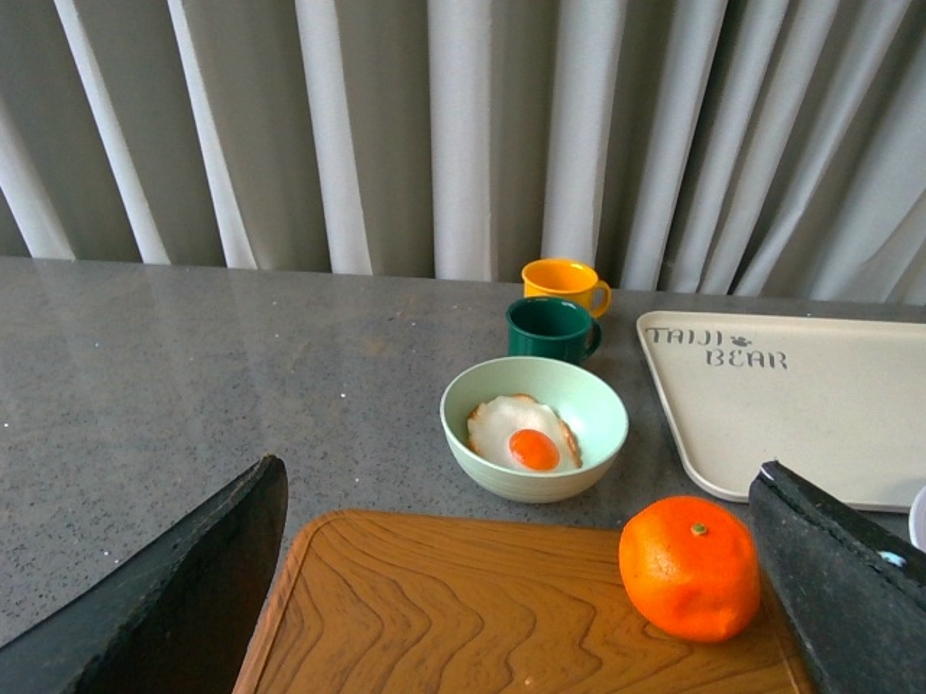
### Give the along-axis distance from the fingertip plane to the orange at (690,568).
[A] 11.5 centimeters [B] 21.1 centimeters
A

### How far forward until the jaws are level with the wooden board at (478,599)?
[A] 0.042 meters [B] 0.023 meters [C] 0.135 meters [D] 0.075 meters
C

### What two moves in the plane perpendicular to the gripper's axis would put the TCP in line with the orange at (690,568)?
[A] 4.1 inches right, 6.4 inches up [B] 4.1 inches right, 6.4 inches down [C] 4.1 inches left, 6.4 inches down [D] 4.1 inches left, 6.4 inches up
B

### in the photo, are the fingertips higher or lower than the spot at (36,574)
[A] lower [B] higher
B

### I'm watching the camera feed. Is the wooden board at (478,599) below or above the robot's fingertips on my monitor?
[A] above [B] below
B

